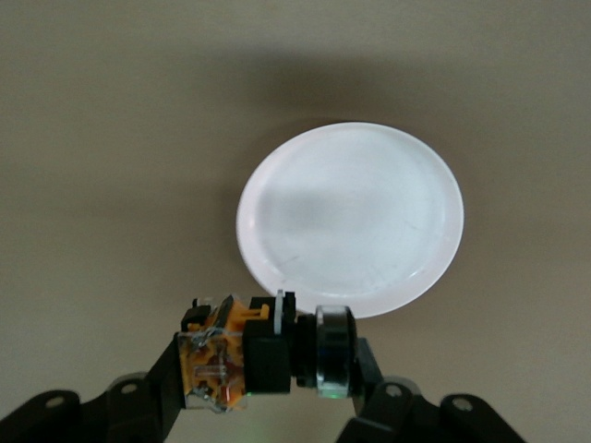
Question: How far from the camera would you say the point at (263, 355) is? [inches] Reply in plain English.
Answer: Somewhere near 5.0 inches.

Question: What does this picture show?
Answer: It shows an empty white plate on a plain beige surface, seen from above a black robotic gripper.

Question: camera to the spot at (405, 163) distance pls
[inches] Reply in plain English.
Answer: 11.0 inches or so.

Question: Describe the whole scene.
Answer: A plain white plate lies on a smooth beige-grey surface, with soft shadows around it. At the bottom of the view are the black arms of a gripper, with a clear and orange part and a round silver-and-black part between them.

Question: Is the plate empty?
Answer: Yes, it's empty.

